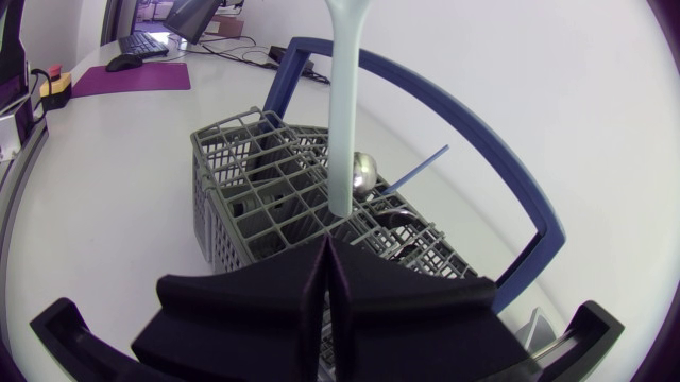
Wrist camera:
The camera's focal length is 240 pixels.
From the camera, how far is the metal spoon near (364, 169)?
In camera coordinates, the metal spoon near (364, 169) has a depth of 172 millimeters.
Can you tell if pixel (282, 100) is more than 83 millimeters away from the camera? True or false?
True
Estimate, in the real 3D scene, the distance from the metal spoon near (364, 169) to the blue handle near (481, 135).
Taking depth into account, the metal spoon near (364, 169) and the blue handle near (481, 135) are 97 millimeters apart.
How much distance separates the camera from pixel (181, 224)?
The distance from the camera to pixel (181, 224) is 228 millimeters.
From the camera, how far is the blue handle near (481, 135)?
From the look of it, the blue handle near (481, 135) is 83 millimeters from the camera.
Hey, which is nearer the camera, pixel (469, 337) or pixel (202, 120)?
Checking pixel (469, 337) against pixel (202, 120), the one with less depth is pixel (469, 337).
